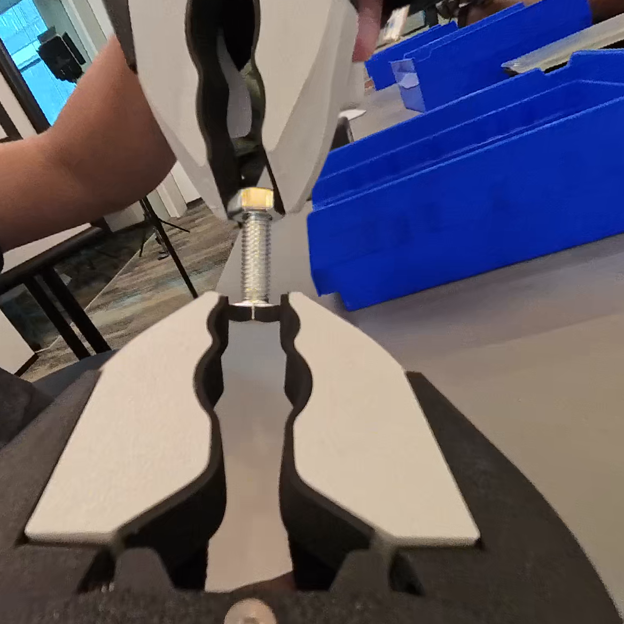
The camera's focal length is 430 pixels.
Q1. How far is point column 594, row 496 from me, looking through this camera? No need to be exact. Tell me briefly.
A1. Roughly 20 centimetres.

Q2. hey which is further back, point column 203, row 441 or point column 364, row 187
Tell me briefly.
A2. point column 364, row 187

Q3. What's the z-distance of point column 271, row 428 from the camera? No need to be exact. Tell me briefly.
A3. Maybe 30 centimetres.

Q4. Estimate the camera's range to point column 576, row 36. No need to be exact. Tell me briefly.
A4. 78 centimetres or so.

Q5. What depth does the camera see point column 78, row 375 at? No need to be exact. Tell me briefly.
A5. The camera is 50 centimetres from point column 78, row 375.

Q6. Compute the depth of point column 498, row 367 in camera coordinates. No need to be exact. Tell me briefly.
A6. About 28 centimetres from the camera.

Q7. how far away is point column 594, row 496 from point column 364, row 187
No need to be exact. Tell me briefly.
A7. About 41 centimetres.

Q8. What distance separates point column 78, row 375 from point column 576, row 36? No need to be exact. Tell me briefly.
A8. Around 93 centimetres, point to point.

